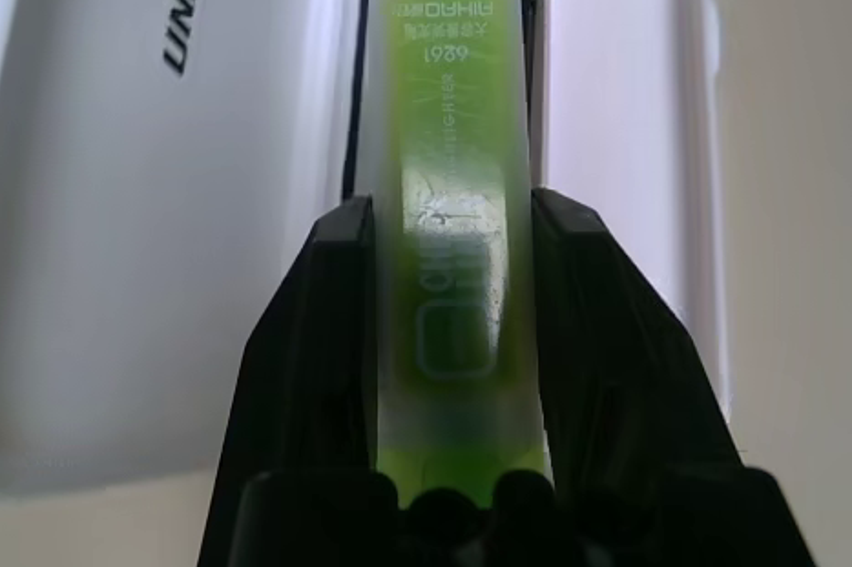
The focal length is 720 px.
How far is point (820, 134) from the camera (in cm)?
16.7
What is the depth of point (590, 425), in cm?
7.7
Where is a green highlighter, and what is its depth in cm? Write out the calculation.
Position in the image: (457, 188)
Edges: (377, 232), (530, 224)
Span in the image = sqrt((530 - 377)^2 + (232 - 224)^2) = 153 px
Physical span ≈ 2.2 cm
Depth = focal length * physical span / span in the image = 720 * 2.2 / 153 = 10.4 cm
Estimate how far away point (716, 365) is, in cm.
15.6
